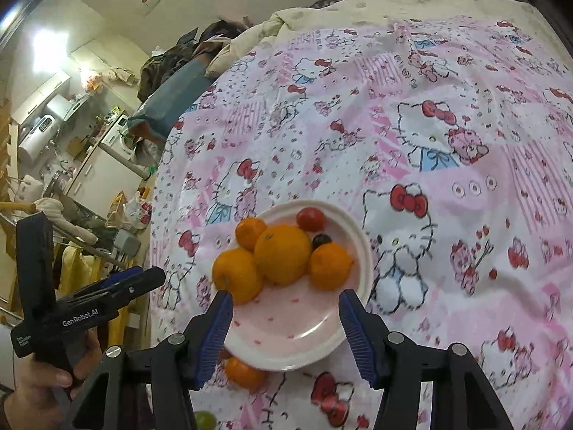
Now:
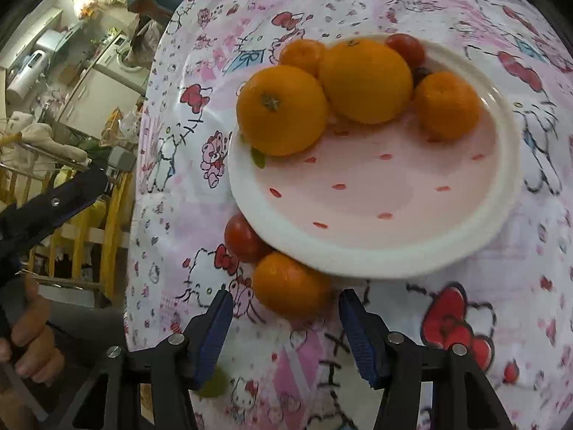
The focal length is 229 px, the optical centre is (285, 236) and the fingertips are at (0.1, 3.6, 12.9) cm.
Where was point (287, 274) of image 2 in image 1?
[239, 367]
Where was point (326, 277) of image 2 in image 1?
[260, 369]
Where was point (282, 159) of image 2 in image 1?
[240, 303]
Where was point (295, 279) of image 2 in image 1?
[243, 370]
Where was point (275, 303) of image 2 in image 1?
[237, 380]
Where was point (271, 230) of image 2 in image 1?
[232, 346]
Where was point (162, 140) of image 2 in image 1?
[170, 273]
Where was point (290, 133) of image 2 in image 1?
[239, 295]
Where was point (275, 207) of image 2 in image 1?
[235, 332]
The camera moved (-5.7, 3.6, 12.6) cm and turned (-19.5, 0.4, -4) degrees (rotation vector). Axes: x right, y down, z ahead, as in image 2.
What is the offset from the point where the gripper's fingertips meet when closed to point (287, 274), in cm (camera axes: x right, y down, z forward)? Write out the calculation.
Match in image 1: (239, 367)
Lens distortion: too large to triangulate
Depth: about 11.3 cm
Right of the camera = (x - centre x) * depth / focal length = (287 - 285) * 11.3 / 229 = 0.1 cm
Down from the camera = (y - centre y) * depth / focal length = (274 - 236) * 11.3 / 229 = 1.9 cm
Offset = (right, down, depth) - fingertips = (0.1, 1.9, 11.3) - (0.1, 3.6, 12.9) = (0.0, -1.7, -1.6) cm
Between the fingers? no
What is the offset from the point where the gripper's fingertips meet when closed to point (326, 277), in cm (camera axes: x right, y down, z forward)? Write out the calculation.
Match in image 1: (260, 369)
Lens distortion: too large to triangulate
Depth: about 11.8 cm
Right of the camera = (x - centre x) * depth / focal length = (326 - 285) * 11.8 / 229 = 2.1 cm
Down from the camera = (y - centre y) * depth / focal length = (277 - 236) * 11.8 / 229 = 2.1 cm
Offset = (right, down, depth) - fingertips = (2.1, 2.1, 11.8) - (0.1, 3.6, 12.9) = (2.0, -1.5, -1.1) cm
Between the fingers? maybe
